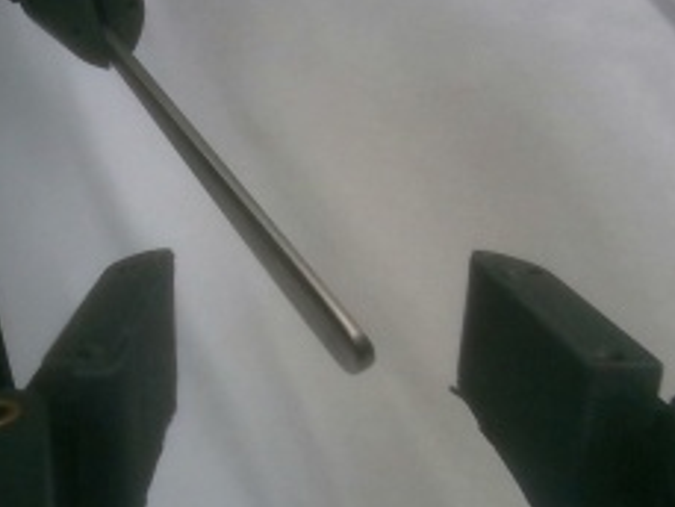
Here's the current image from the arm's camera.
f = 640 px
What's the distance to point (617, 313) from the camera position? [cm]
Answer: The camera is 19.1 centimeters from point (617, 313).
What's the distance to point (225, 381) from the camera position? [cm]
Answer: The camera is 16.8 centimeters from point (225, 381).
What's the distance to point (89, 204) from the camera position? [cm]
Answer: The camera is 18.2 centimeters from point (89, 204).
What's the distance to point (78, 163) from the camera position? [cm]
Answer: The camera is 18.6 centimeters from point (78, 163).
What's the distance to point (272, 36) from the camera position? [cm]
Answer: The camera is 21.3 centimeters from point (272, 36).
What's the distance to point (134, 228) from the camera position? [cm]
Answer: The camera is 18.1 centimeters from point (134, 228).
